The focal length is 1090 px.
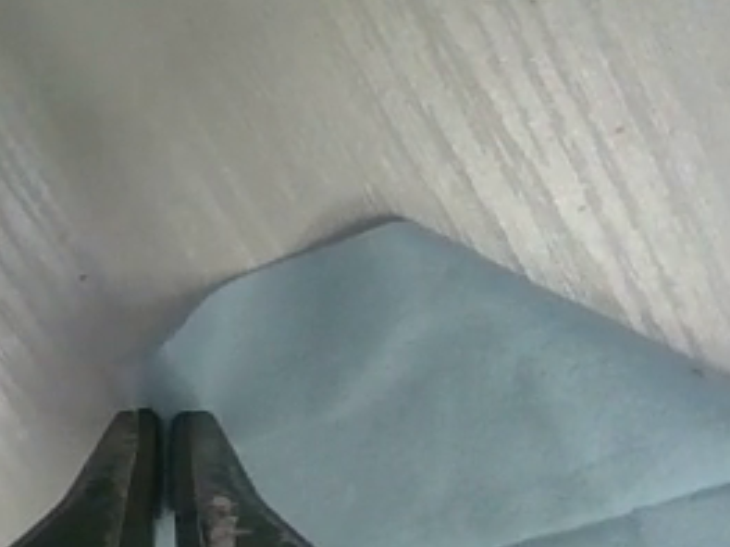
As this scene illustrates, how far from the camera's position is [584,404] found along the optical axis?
0.502 feet

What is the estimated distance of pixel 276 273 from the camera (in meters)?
0.145

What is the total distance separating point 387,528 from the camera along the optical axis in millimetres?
154

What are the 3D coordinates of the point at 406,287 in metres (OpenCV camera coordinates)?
(0.005, 0.002, 0.147)

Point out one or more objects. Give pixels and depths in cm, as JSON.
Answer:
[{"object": "crumpled light blue cloth", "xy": [581, 437], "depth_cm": 15.4}]

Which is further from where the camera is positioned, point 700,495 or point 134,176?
point 700,495

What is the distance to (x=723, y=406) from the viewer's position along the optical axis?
0.158 metres

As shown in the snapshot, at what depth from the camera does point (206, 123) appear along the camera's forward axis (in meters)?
0.139

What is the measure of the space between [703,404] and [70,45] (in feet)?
0.321

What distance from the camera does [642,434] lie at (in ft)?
0.510

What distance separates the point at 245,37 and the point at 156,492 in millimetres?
60

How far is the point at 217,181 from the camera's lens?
0.141 meters

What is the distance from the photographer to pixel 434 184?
0.478ft

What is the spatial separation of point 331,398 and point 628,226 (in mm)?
45

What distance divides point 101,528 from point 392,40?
0.243 feet

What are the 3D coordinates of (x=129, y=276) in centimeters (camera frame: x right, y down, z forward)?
(-3.2, 0.0, 14.2)
